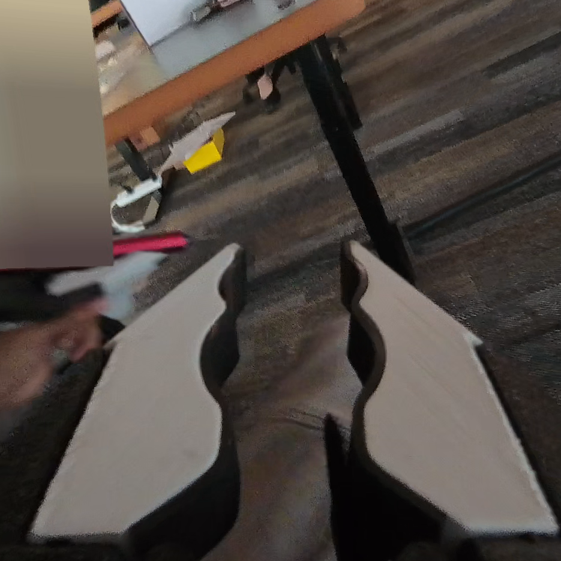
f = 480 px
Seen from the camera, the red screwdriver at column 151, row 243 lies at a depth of 44.9 centimeters.
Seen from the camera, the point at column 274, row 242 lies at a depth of 171.7 centimeters.
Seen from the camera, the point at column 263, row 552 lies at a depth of 35.7 centimeters.
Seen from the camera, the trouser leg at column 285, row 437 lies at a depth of 45.0 centimeters.
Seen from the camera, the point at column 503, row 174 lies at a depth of 138.6 centimeters.
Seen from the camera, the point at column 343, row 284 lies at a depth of 12.9 centimeters.
